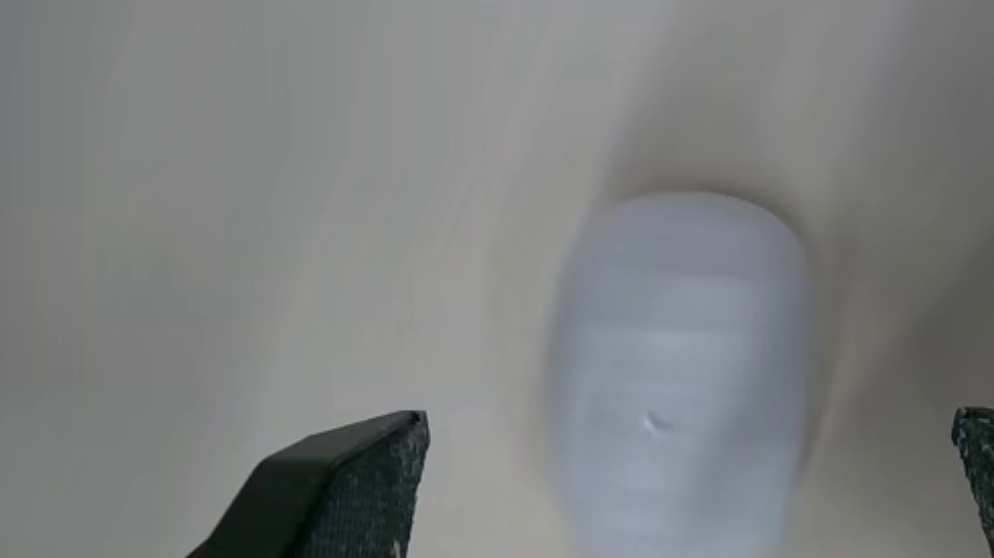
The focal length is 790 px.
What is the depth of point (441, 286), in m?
0.140
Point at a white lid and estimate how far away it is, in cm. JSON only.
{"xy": [677, 411], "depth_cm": 11.8}
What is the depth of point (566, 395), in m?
0.126
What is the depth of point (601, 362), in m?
0.123
